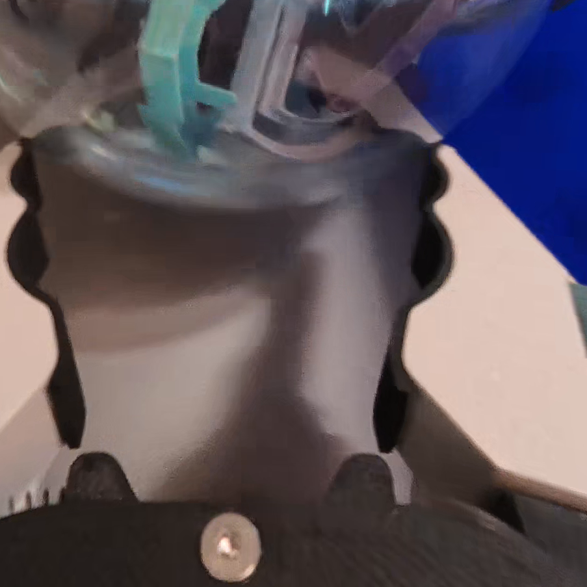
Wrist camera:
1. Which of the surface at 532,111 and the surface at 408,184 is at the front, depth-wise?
The surface at 532,111
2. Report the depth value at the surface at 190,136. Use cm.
About 9.4 cm
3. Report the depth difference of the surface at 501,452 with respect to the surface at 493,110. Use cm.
About -11.0 cm
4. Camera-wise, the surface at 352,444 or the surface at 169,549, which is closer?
The surface at 169,549
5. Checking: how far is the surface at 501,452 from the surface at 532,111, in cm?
About 13.0 cm
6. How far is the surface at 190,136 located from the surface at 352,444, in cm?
About 11.2 cm
